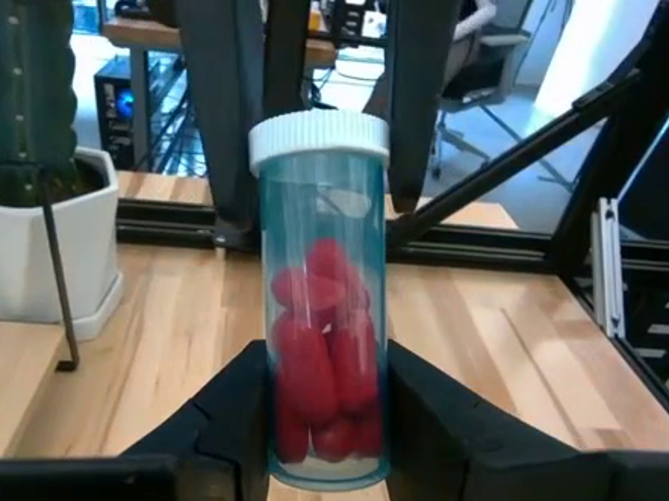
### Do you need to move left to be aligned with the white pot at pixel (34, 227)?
Yes

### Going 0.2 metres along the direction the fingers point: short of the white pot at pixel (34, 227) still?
Yes

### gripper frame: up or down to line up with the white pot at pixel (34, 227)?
Down

